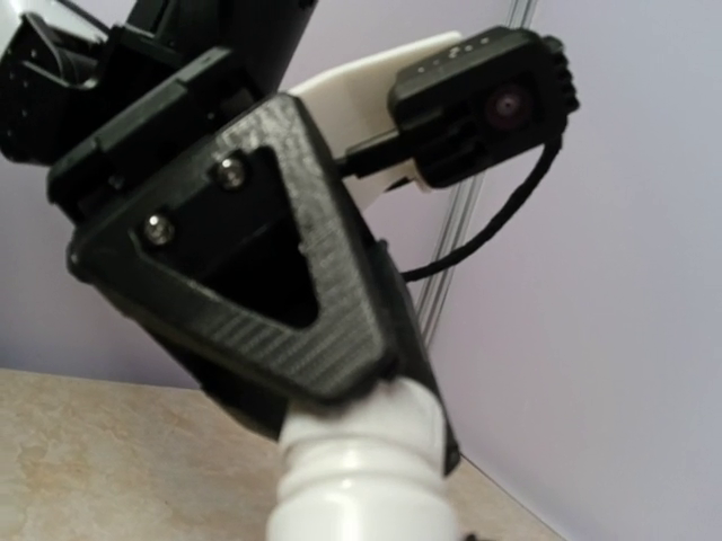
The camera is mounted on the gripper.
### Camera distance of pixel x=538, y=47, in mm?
Depth: 151 millimeters.

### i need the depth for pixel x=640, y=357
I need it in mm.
That's 652 millimeters.

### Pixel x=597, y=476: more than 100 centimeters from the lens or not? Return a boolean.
false

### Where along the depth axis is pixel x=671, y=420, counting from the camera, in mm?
About 600 millimeters.

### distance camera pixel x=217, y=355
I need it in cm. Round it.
It's 10 centimeters away.

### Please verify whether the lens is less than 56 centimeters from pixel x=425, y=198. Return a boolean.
false

